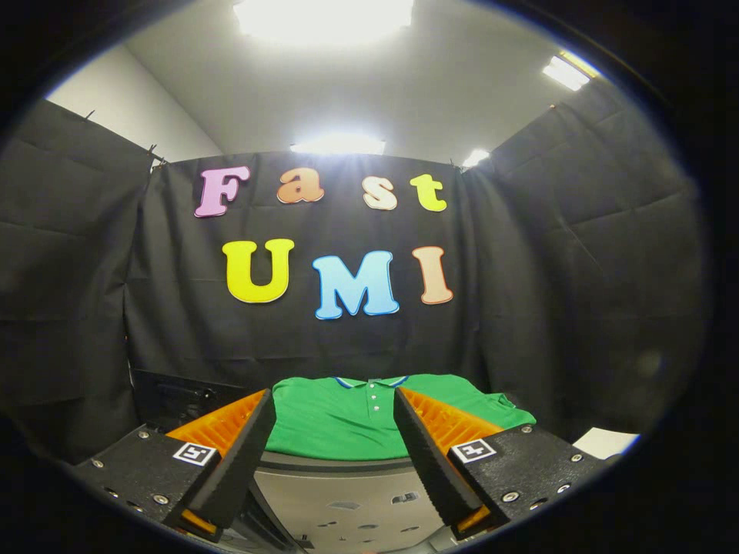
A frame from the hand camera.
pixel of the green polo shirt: (339, 419)
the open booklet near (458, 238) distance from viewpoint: No open booklet visible.
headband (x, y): Not visible.
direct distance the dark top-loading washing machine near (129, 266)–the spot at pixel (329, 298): Not visible.
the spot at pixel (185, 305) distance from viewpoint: 33.8 inches.
